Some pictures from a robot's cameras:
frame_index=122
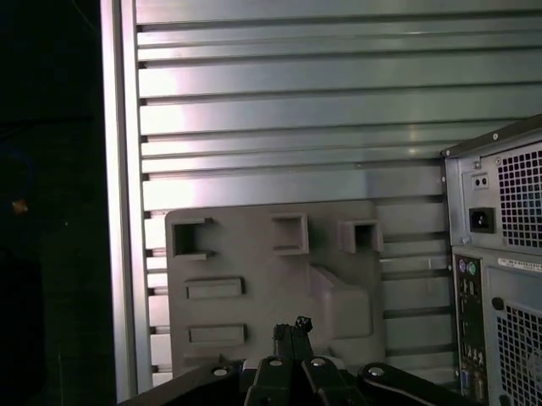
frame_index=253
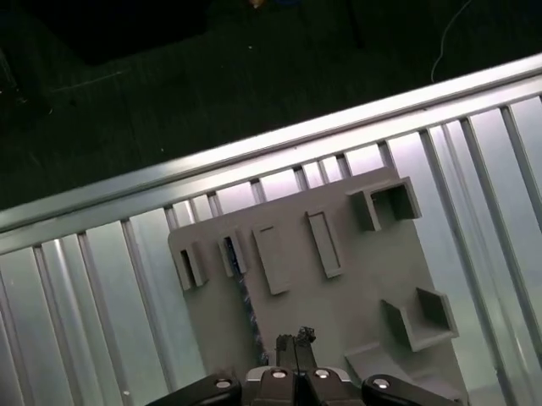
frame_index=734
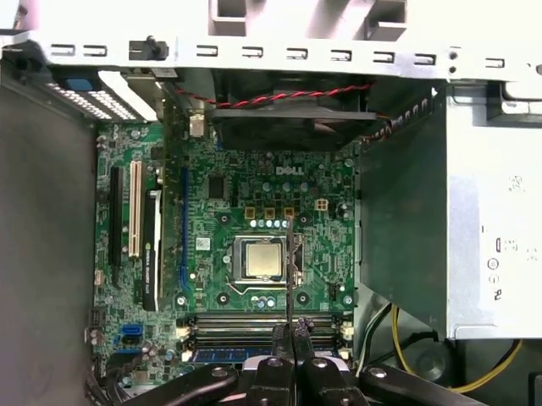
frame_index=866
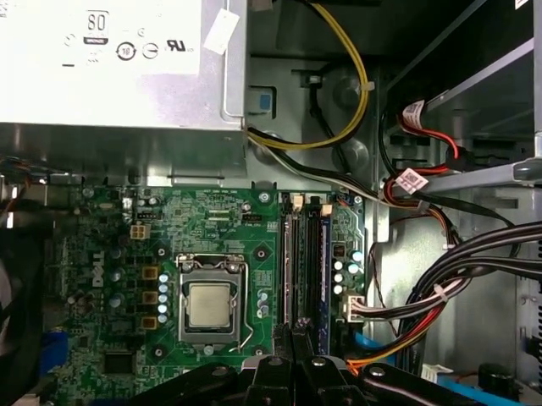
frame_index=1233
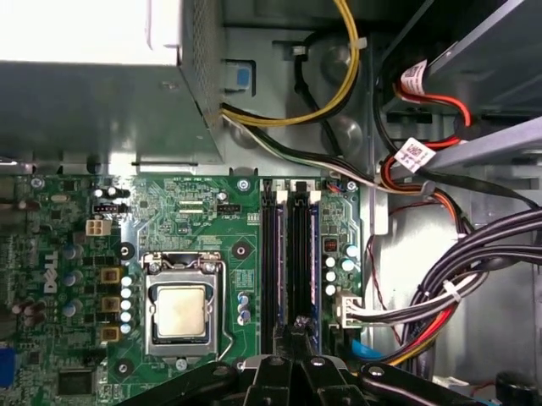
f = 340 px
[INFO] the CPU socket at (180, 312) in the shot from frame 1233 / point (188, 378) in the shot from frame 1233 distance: 129 millimetres.
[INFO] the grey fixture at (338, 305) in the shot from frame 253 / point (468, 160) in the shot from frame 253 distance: 175 millimetres.
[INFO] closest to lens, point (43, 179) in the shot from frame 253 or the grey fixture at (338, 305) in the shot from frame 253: The grey fixture at (338, 305) in the shot from frame 253.
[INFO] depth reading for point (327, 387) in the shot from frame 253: 104 millimetres.
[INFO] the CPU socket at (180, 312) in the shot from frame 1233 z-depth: 212 millimetres.
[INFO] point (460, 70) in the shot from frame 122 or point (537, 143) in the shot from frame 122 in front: Point (537, 143) in the shot from frame 122.
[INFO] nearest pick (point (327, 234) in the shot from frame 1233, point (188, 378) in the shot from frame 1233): Point (188, 378) in the shot from frame 1233.
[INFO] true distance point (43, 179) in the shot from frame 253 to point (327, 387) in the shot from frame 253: 1263 millimetres.
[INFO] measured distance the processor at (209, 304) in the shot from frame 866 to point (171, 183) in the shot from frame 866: 97 millimetres.
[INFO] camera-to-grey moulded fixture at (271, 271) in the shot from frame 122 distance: 341 millimetres.
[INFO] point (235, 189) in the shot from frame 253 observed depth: 295 millimetres.
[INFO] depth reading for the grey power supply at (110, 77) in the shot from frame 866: 114 millimetres.
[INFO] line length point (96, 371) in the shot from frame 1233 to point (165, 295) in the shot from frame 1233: 67 millimetres.
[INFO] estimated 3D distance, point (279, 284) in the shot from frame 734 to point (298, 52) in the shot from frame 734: 211 millimetres.
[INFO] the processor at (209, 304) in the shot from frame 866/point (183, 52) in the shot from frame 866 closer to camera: Point (183, 52) in the shot from frame 866.
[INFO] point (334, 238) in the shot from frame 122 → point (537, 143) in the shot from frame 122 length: 184 millimetres.
